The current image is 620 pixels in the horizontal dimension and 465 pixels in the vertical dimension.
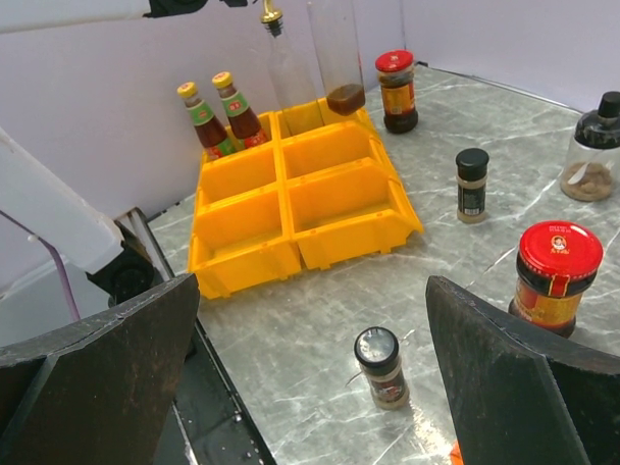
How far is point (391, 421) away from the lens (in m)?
0.413

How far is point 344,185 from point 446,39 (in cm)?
49.3

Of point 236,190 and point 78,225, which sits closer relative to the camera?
point 78,225

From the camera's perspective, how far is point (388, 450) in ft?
1.296

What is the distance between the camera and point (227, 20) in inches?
28.37

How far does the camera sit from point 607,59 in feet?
1.998

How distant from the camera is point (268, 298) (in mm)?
570

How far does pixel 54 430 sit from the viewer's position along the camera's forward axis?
74 mm

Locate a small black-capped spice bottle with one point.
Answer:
(380,367)

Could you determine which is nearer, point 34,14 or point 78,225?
point 34,14

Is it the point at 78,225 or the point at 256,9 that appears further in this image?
the point at 256,9

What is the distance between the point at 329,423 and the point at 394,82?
1.803ft

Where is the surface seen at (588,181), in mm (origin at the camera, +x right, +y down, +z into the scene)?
(376, -69, 523)

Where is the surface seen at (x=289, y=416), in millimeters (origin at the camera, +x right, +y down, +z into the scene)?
(-23, 205, 446)

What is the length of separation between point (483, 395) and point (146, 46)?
2.449ft

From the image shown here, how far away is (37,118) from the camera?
0.646 m

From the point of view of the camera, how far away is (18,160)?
15.43 inches

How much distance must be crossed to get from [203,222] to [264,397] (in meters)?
0.282
